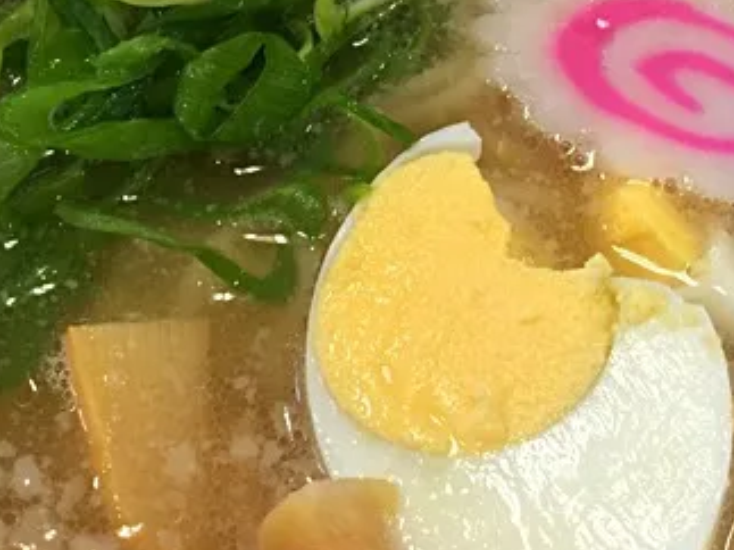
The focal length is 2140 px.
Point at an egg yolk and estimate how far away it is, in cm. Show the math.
Position in the image: (453, 317)
Edge pixels: (348, 230), (569, 410)
Apparent size = √((569 − 348)² + (410 − 230)²) = 285 px
Real size ≈ 2.8 cm
Distance = focal length × real size ÷ apparent size = 2140 × 2.8 ÷ 285 = 21.0 cm
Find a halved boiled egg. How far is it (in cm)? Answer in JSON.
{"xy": [519, 412], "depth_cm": 21.1}
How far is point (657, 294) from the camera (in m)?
0.22
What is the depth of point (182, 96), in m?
0.22
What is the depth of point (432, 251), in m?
0.22
